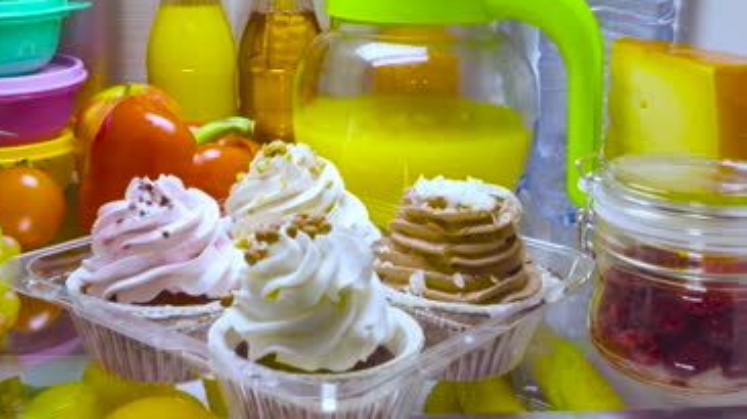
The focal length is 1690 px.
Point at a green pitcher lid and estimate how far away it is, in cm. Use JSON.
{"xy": [475, 5], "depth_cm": 93.5}
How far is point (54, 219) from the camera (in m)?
1.02
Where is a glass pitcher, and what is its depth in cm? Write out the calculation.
Pixel: (449, 74)
Opposite edges: (297, 78), (600, 66)
Apparent size = sqrt((600 - 297)^2 + (78 - 66)^2) = 303 px
True size: about 17.0 cm
Distance from the camera = focal length * true size / apparent size = 1690 * 17.0 / 303 = 94.8 cm
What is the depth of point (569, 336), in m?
0.87
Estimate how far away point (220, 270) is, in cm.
83.1
